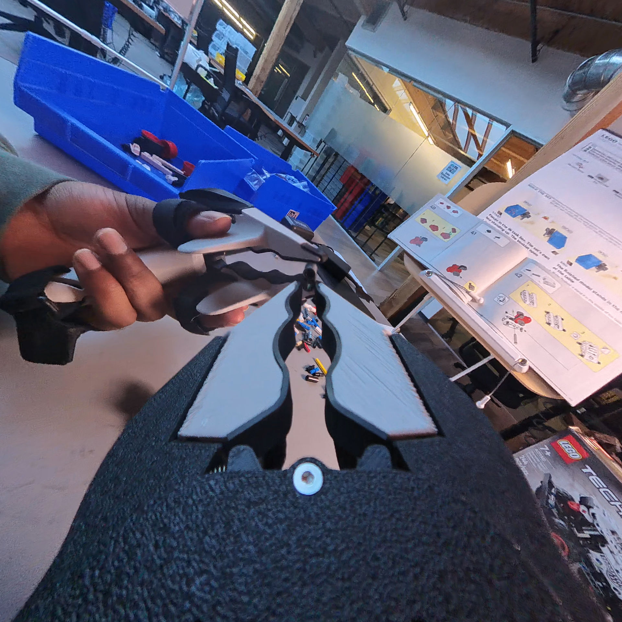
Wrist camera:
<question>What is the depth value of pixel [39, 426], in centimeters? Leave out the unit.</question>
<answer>15.4</answer>
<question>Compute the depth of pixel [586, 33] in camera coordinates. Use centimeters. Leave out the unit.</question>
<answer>281.1</answer>
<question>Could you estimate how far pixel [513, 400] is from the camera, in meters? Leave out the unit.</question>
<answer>1.871</answer>
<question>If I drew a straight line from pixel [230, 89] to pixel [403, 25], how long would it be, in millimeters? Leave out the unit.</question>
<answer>3524</answer>
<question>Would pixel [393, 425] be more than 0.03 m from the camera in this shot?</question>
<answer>yes</answer>
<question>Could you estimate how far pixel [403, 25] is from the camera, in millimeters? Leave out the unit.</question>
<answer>4246</answer>
